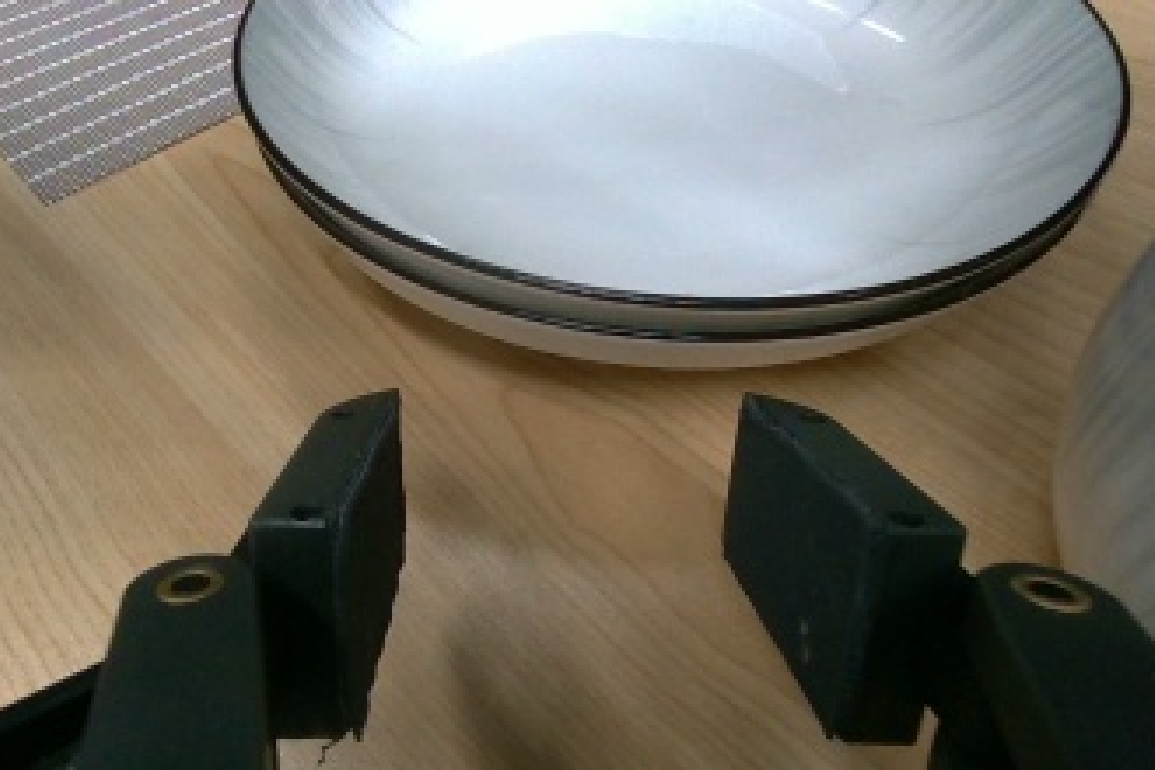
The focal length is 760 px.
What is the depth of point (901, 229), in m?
0.15
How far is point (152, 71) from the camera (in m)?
0.23
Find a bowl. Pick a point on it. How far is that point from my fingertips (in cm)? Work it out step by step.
Where the fingertips would meet: at (552, 463), depth ≈ 11.2 cm
Bowl: at (698, 166), depth ≈ 18.0 cm
Ahead = object depth - fingertip depth = 18.0 - 11.2 = 6.8 cm
Right of the fingertips ≈ 4.0 cm
Down from the fingertips ≈ -6.6 cm
Distance = √(ahead² + right² + down²) = √(6.8² + 4.0² + (-6.6)²) = 10.3 cm
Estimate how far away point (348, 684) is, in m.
0.07
